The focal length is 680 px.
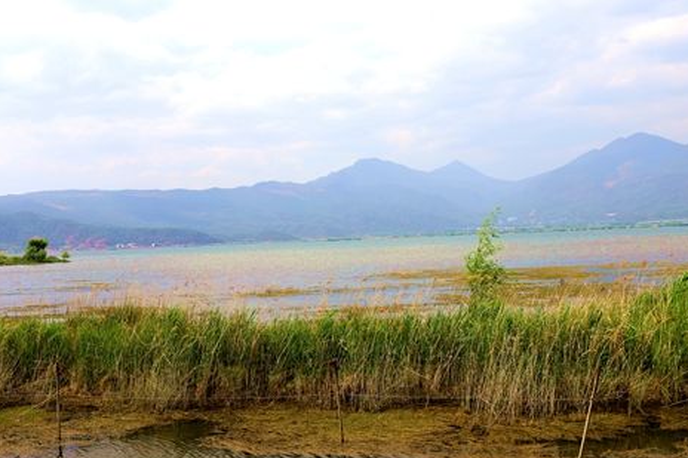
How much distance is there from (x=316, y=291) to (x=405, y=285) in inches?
253

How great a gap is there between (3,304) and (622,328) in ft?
125

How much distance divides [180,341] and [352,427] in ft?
15.8

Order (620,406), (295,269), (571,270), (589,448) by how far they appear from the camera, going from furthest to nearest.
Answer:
(295,269) > (571,270) > (620,406) > (589,448)

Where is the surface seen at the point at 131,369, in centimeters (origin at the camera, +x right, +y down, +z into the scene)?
(-509, 338, 1625)

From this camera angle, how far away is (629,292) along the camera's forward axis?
57.2ft

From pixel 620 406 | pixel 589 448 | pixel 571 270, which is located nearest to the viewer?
pixel 589 448

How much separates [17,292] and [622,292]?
4698cm

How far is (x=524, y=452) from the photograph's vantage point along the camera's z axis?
11706 mm

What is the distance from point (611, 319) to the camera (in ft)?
48.3

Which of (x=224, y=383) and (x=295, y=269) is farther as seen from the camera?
(x=295, y=269)

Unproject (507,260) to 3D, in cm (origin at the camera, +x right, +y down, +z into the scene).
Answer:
(1857, 356, 7652)

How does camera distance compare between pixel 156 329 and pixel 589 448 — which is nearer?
pixel 589 448

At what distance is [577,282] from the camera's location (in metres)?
42.6

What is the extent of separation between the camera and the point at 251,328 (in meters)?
16.1

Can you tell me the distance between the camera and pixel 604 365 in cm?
1459

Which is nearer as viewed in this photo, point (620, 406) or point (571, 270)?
point (620, 406)

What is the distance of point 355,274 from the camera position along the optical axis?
62106 millimetres

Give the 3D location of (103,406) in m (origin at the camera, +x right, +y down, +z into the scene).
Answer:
(-5.49, 4.06, 15.48)

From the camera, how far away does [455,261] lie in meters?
77.9

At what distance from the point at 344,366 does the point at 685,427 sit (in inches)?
273

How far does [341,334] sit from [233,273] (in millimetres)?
55806

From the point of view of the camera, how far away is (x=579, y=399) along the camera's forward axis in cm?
1378
